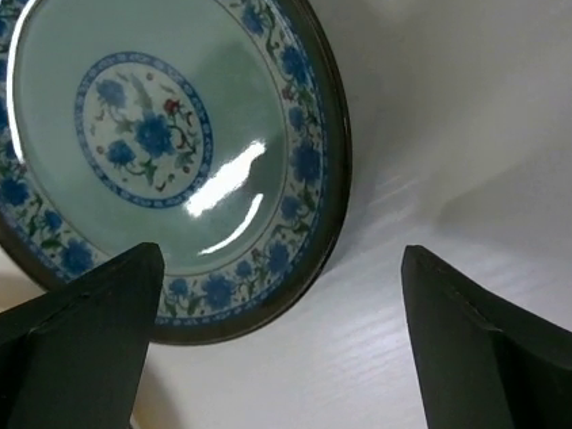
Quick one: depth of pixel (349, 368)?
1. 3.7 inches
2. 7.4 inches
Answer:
2.
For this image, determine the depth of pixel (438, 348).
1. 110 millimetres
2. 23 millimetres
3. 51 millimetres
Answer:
1.
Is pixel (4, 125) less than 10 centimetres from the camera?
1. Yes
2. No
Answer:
2.
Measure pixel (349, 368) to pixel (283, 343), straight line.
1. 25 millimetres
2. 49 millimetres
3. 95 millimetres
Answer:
1.
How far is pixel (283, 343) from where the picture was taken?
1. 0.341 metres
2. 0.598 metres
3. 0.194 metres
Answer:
3.
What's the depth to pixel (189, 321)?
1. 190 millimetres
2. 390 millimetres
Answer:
1.
